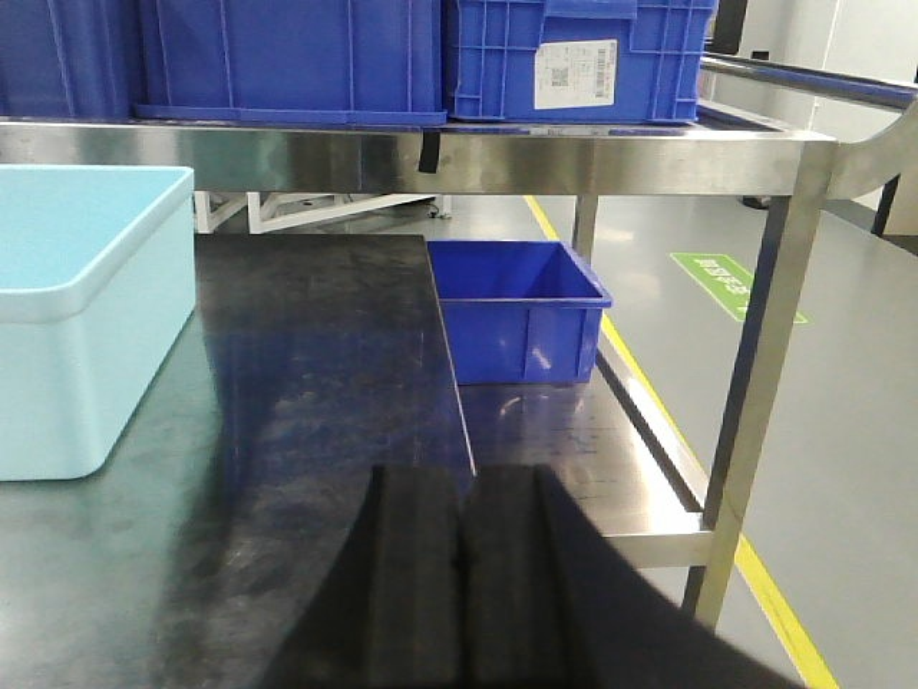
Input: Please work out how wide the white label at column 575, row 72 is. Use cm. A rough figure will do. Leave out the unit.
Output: 9
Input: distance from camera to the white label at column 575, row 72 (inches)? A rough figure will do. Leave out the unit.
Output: 32
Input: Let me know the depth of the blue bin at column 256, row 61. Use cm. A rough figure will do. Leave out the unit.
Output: 77
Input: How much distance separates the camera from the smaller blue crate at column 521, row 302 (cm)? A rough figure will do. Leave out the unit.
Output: 116
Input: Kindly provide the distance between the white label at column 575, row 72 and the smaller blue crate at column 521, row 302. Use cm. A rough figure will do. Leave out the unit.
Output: 43
